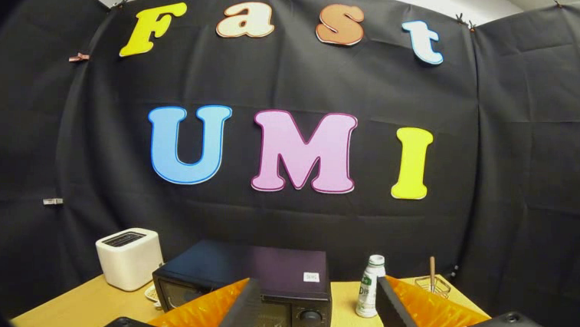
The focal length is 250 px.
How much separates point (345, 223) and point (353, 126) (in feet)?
1.312

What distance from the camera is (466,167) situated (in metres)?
0.874

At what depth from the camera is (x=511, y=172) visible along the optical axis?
0.719m

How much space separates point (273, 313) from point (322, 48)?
0.963 metres

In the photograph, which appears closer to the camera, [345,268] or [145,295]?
[145,295]

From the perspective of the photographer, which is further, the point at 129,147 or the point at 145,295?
the point at 129,147

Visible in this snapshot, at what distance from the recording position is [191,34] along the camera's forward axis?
0.864 m

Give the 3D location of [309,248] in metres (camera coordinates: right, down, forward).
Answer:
(0.065, 0.345, 0.845)

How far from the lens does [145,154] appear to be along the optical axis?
2.778 ft

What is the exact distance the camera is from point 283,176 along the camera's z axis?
85.5 centimetres

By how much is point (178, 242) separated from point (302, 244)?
0.467 m

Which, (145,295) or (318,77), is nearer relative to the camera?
(145,295)

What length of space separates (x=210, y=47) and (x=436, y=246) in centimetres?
130.8

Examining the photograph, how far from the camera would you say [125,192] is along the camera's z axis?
0.830 metres

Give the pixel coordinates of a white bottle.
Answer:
(370, 286)

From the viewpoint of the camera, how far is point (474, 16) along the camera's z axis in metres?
0.921

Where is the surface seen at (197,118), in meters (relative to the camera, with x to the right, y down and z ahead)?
(-0.338, -0.187, 0.854)

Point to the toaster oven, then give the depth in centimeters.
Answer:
(274, 275), 42.7 centimeters

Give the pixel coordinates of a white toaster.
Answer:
(129, 258)

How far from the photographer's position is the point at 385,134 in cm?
86.7
